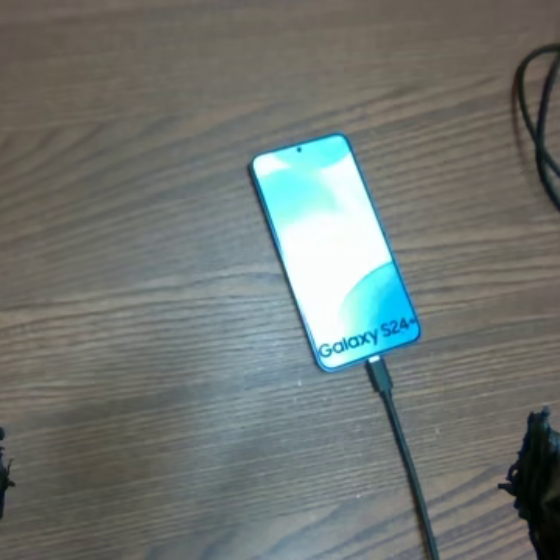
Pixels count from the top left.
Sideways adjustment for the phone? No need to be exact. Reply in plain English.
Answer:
The lateral move that lines the hand up with the phone is 6 centimetres to the right.
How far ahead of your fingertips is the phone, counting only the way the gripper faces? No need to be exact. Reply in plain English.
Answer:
Ignoring sideways offset, the phone is ahead of the fingertips along the gripper's axis by 25 centimetres.
